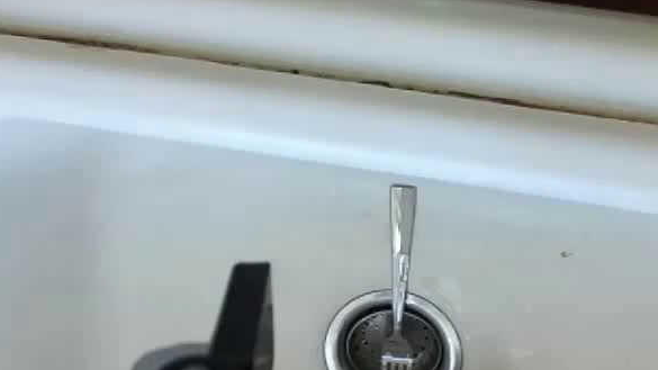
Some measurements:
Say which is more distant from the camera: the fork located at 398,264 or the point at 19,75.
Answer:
fork located at 398,264
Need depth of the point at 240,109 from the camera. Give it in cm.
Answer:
44.3
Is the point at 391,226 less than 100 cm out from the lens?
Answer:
yes
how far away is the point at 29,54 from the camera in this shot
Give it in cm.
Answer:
45.3
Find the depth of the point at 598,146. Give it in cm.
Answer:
43.2
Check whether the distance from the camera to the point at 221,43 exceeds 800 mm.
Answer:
no
